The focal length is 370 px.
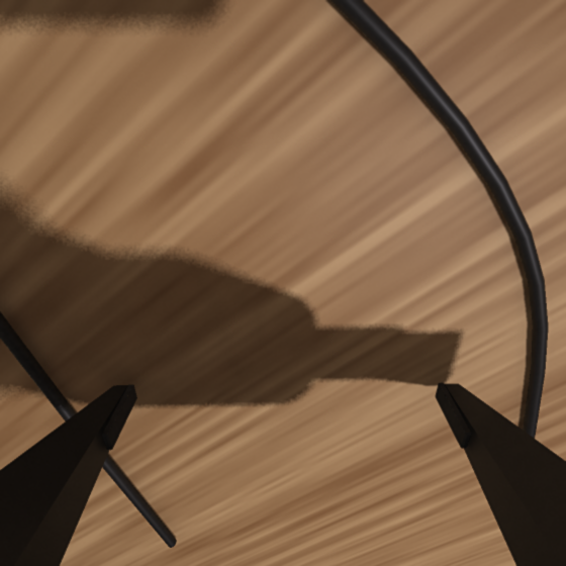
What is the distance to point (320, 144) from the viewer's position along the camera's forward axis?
3.08 inches

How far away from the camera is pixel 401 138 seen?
78 mm

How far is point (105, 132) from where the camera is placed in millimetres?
77

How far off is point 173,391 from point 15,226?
0.198 feet

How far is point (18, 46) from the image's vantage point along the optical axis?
6.9 centimetres

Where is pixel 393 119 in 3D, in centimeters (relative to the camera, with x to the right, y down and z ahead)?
(2.3, -3.4, 7.6)

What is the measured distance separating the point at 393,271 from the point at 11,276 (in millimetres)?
96

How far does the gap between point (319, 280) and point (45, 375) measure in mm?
83

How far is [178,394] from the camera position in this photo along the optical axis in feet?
0.37

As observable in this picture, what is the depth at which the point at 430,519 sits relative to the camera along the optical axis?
5.69 inches

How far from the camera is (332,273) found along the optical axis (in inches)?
3.66

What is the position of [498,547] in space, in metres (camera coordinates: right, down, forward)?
(0.091, 0.112, 0.155)

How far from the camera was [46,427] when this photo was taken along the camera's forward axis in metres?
0.12

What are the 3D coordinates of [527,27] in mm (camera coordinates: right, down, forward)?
(46, -48, 69)

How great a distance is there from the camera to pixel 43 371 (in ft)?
0.34
